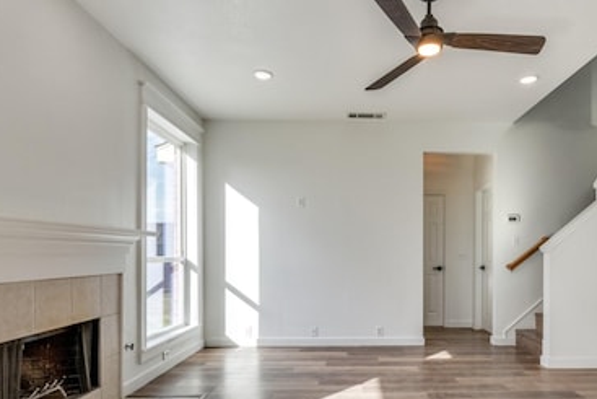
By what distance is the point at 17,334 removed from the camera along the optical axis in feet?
7.76

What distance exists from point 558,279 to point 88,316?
157 inches

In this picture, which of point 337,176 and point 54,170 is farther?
point 337,176

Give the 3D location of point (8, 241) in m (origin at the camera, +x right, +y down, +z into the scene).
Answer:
(-1.39, 0.24, 2.30)

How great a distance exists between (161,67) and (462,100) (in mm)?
2864

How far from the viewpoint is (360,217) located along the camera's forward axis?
196 inches

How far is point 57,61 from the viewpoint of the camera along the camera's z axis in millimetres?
2923

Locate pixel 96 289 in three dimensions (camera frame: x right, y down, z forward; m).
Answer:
(-1.36, 0.65, 3.09)

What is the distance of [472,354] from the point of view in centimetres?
418

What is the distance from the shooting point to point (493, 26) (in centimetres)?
285

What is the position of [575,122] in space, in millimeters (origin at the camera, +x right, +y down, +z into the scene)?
(3463, -954, 4754)

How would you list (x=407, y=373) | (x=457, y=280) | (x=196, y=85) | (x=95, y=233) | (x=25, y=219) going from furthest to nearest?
1. (x=457, y=280)
2. (x=196, y=85)
3. (x=407, y=373)
4. (x=95, y=233)
5. (x=25, y=219)

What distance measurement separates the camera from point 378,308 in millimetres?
4799

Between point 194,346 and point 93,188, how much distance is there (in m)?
2.32

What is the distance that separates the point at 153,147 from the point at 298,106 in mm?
1515

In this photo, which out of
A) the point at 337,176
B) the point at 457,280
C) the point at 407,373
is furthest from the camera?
the point at 457,280

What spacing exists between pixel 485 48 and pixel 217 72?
2.29 metres

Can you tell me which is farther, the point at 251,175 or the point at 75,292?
the point at 251,175

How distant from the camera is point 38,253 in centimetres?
253

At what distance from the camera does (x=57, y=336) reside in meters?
2.86

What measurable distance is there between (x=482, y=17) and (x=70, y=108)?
2.74 m

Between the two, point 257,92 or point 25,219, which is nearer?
point 25,219

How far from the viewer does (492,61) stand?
334 cm
